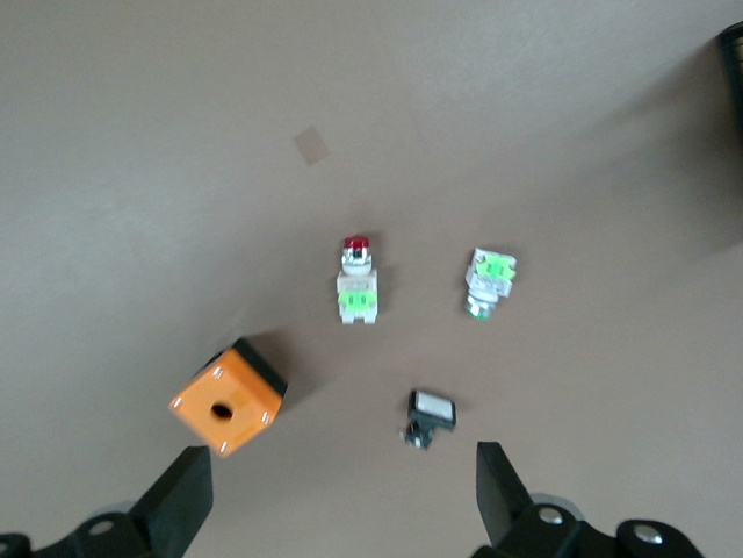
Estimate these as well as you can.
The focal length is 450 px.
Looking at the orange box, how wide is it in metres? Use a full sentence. To fit around the orange box, the fingers should spread 0.093 m.
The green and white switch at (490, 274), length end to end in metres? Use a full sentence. Based on the photo, the length of the green and white switch at (490, 274) is estimated at 0.066 m.
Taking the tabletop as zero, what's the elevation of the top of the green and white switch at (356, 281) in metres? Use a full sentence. The top of the green and white switch at (356, 281) is 0.026 m above the tabletop.
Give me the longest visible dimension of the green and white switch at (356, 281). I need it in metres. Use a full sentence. The actual length of the green and white switch at (356, 281) is close to 0.080 m.
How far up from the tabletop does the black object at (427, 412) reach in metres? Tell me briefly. The black object at (427, 412) rises 0.033 m from the tabletop.
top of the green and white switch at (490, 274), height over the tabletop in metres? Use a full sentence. Measured up from the tabletop, the highest point of the green and white switch at (490, 274) is at 0.027 m.
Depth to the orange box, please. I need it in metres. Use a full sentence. In camera coordinates, the orange box has a depth of 0.423 m.
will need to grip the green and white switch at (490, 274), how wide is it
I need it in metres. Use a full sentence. The true width of the green and white switch at (490, 274) is 0.043 m.
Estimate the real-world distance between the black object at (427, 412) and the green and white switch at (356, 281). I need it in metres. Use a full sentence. Taking depth into account, the black object at (427, 412) and the green and white switch at (356, 281) are 0.155 m apart.
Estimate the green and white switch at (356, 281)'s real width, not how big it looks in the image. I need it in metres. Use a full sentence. Edge to edge, the green and white switch at (356, 281) spans 0.037 m.
